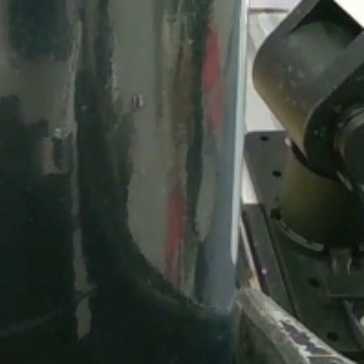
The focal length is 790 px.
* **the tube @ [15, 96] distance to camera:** 9 cm
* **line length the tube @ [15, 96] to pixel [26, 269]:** 2 cm
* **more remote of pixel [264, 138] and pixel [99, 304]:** pixel [264, 138]
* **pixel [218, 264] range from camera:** 11 cm
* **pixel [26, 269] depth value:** 9 cm
